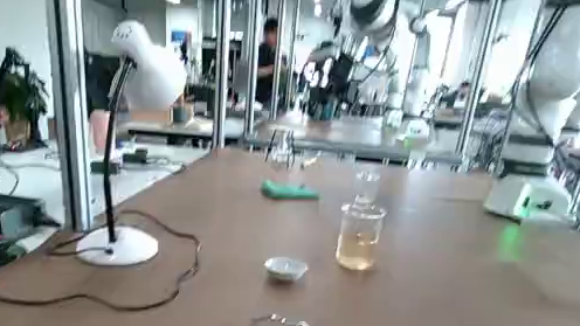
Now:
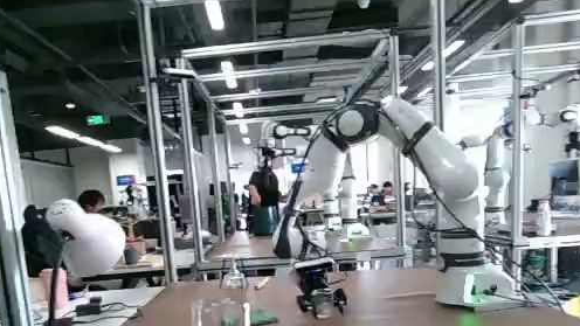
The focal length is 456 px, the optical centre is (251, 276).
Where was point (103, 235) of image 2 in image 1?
[164, 71]
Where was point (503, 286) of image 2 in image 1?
[559, 204]
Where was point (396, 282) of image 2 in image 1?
[448, 182]
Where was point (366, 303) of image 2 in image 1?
[412, 197]
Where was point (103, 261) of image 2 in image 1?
[162, 97]
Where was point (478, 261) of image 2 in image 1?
[541, 173]
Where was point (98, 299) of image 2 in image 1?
[144, 151]
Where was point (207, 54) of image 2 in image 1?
out of view
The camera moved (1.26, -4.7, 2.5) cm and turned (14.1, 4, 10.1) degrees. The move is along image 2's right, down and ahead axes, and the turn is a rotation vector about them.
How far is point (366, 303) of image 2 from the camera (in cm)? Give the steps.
Match in image 1: (412, 197)
Lens distortion: small
Without the rotation = (412, 197) rotated by (-14.1, -4, -10.1) degrees = (369, 287)
Parallax in y = 287 - 303 = -16 px
Pixels from centre = 287 - 276 = 11 px
Depth = (focal length · move down - pixels from centre · move ahead) / parallax = (456 · (-4.7) - 11 · 2.5) / (-16) = (-2143.2 - 27.5) / (-16) = -2170.7 / (-16) = 135.7 cm
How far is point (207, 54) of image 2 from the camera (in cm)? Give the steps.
Match in image 1: out of view, so can't triangulate
Depth ≈ 237.2 cm
